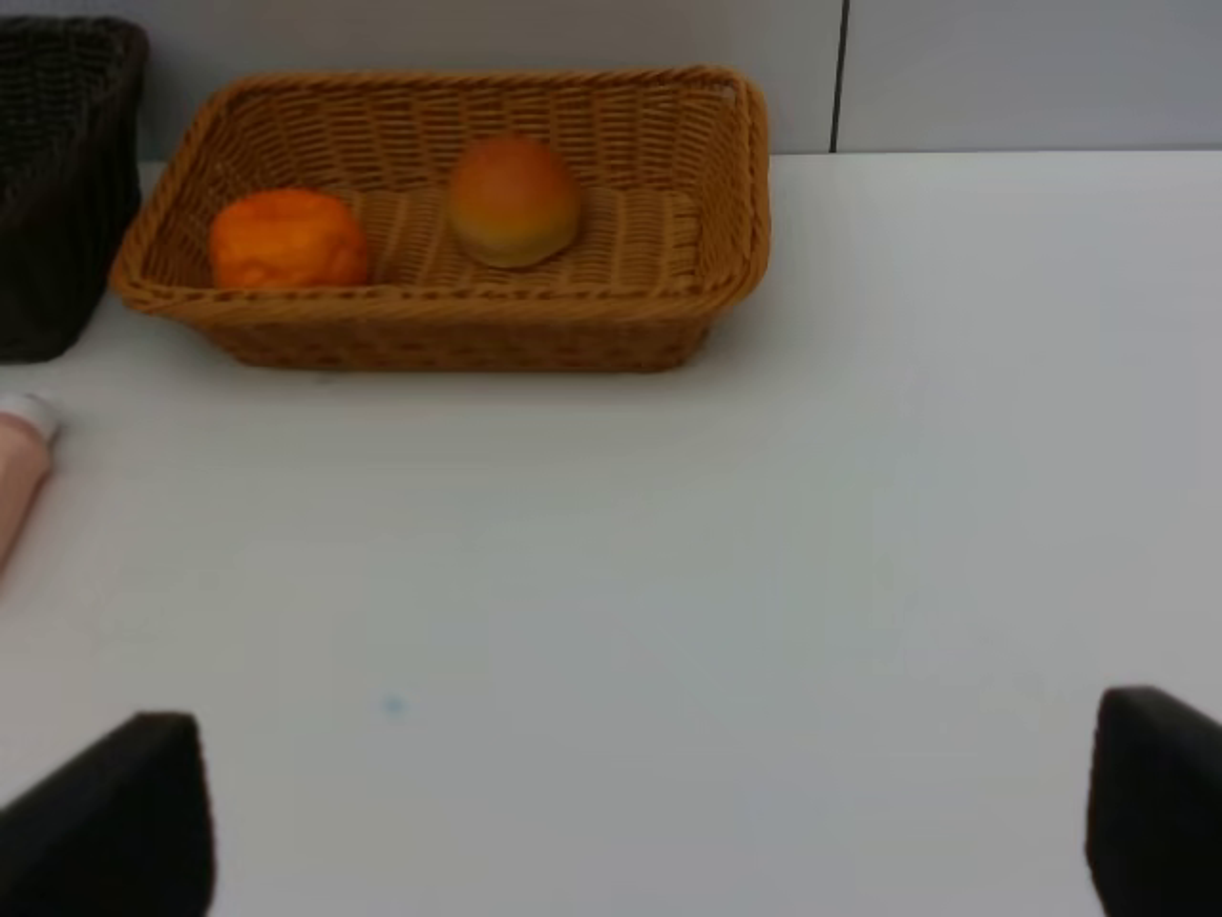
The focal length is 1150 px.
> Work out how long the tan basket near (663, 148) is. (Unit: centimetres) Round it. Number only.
29
